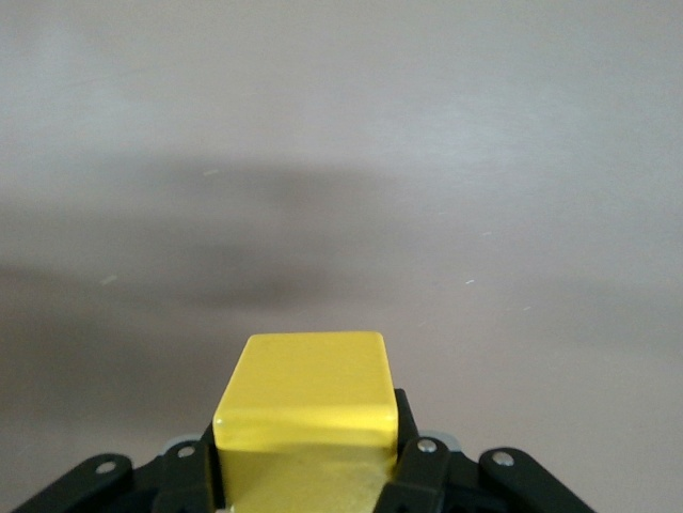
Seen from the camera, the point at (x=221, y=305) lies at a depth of 399 millimeters.
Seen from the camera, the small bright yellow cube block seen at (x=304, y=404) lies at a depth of 121 millimeters.
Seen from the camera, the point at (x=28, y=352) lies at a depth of 428 millimeters.
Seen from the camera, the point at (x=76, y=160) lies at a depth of 379 millimeters.
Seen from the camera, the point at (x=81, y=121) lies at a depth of 371 millimeters.
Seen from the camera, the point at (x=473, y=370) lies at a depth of 391 millimeters.
